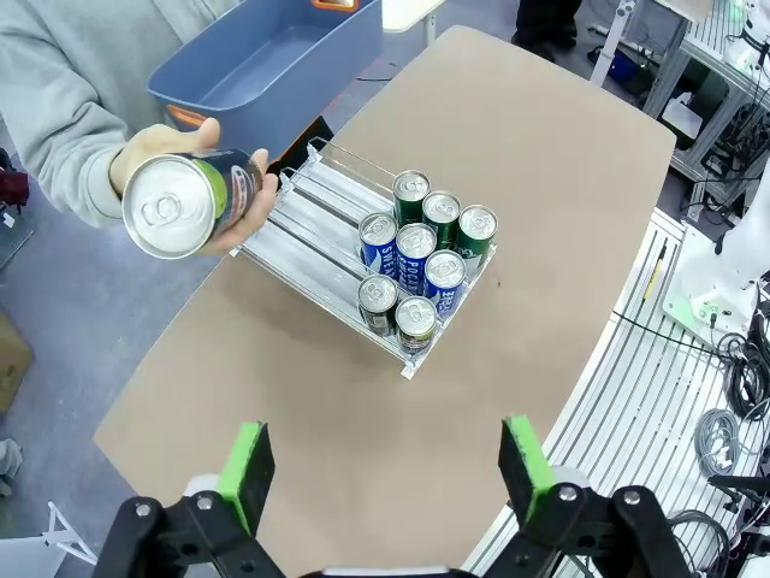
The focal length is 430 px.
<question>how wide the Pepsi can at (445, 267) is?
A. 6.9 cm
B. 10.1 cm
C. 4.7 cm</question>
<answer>C</answer>
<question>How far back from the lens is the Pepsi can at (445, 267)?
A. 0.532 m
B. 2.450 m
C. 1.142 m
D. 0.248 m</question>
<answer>A</answer>
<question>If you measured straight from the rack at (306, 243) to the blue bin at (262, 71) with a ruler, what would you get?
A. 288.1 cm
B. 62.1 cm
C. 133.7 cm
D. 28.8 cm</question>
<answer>D</answer>
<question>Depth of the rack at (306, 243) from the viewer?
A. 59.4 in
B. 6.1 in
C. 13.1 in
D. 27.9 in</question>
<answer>D</answer>
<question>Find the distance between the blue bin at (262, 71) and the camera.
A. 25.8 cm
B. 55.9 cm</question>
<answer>B</answer>
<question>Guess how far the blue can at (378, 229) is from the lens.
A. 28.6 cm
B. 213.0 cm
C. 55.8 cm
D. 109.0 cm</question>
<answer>C</answer>
